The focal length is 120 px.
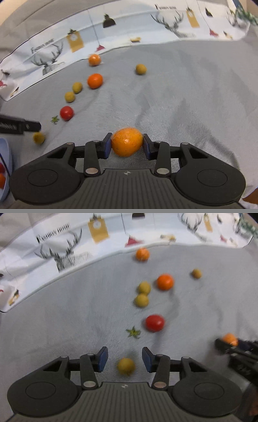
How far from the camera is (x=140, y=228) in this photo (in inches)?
14.66

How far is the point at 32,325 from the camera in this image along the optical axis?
22.6 centimetres

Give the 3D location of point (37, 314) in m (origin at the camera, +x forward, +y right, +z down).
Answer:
(0.241, -0.222, -0.016)

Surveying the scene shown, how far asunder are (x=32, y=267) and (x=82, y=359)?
0.44m

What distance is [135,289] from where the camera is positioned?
0.25m

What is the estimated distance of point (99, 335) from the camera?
206mm

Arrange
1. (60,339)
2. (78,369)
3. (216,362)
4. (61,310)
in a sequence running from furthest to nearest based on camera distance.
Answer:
(61,310), (60,339), (216,362), (78,369)

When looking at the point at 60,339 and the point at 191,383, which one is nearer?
the point at 191,383

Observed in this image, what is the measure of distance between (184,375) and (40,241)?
1.626ft

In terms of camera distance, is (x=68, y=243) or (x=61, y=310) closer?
(x=61, y=310)

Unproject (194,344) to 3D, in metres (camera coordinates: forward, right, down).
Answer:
(0.181, 0.119, 0.040)

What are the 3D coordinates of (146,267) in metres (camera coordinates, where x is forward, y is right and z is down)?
(0.285, 0.052, -0.137)

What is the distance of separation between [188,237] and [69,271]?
49.4 cm

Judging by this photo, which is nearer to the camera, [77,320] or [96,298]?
[77,320]

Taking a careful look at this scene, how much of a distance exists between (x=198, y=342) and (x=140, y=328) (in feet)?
0.35

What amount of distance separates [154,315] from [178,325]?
51 millimetres

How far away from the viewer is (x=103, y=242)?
0.36 metres

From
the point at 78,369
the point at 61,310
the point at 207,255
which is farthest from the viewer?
the point at 207,255

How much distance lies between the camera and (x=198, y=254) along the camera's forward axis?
1.045 feet

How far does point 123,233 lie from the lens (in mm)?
369

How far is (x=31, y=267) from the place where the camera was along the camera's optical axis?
0.31 meters

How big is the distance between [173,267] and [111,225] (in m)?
0.28

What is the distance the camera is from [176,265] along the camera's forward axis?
0.28 metres
